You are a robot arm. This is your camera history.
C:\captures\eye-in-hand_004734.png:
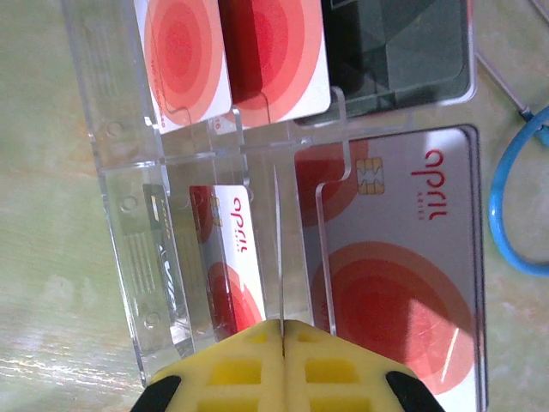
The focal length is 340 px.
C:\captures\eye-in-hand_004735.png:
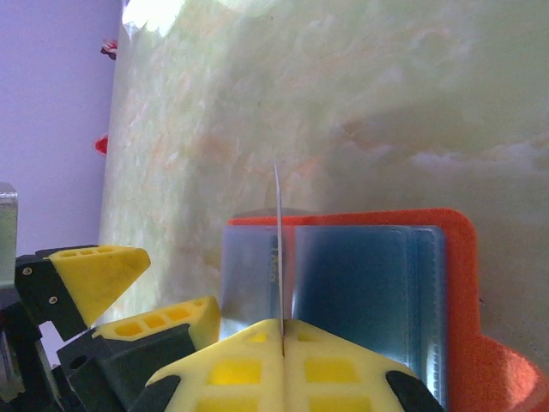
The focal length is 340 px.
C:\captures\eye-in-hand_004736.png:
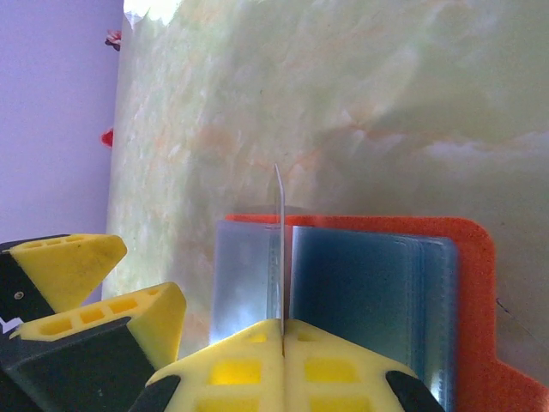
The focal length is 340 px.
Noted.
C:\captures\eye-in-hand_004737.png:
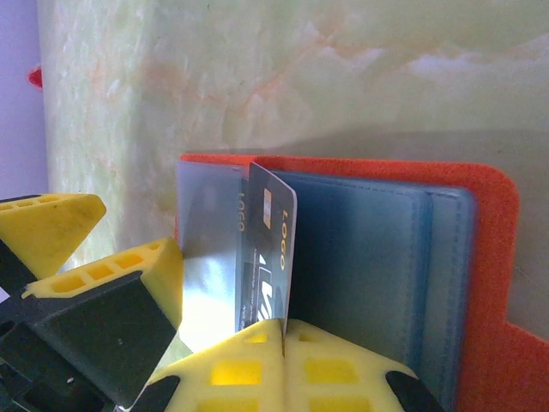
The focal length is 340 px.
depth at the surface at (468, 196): 0.070 metres.
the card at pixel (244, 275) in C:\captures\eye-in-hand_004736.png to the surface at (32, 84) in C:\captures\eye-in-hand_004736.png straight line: 0.573 metres.
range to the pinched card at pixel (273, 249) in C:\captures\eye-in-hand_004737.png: 0.101 metres.
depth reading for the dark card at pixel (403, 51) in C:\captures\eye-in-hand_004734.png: 0.093 metres.
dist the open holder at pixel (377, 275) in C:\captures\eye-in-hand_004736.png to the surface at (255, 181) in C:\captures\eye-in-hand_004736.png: 0.092 metres.
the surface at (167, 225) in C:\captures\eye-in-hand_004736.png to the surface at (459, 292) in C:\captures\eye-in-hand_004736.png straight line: 0.245 metres.
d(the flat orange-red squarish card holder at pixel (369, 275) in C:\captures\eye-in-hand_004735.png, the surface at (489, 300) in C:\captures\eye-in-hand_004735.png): 0.032 metres.
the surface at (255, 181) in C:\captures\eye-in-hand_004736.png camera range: 0.176 metres.
